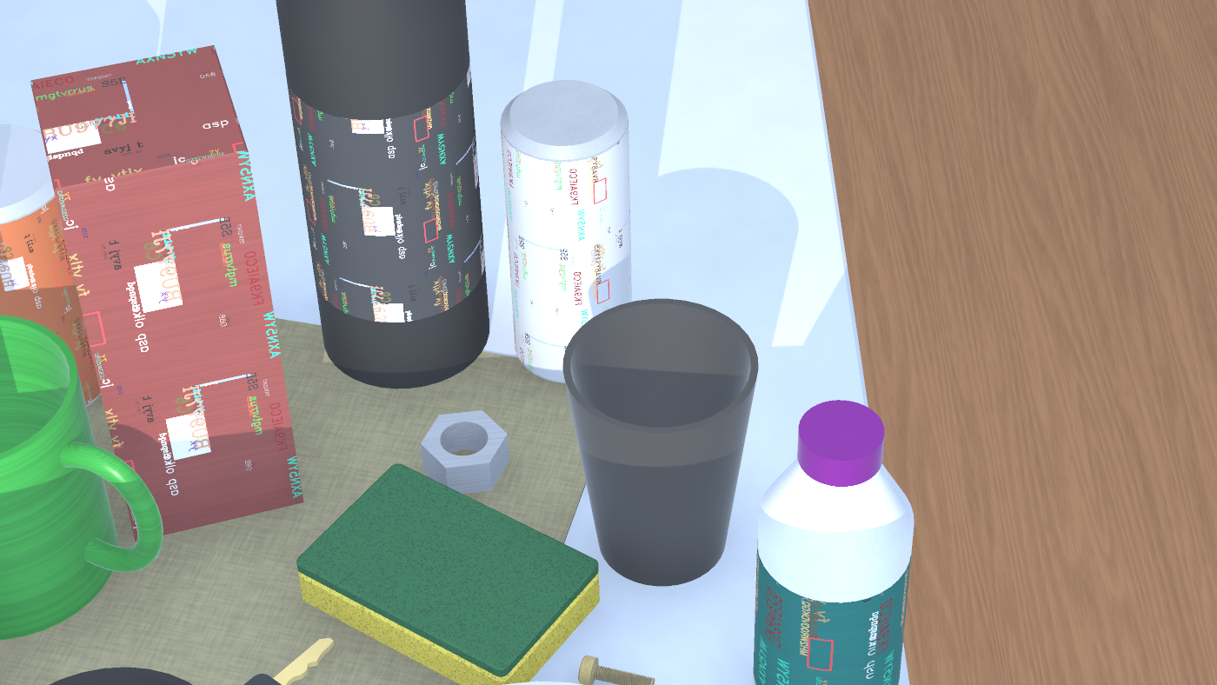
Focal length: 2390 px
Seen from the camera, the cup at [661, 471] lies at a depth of 915mm.
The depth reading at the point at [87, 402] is 1050mm.
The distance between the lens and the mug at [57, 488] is 925mm.
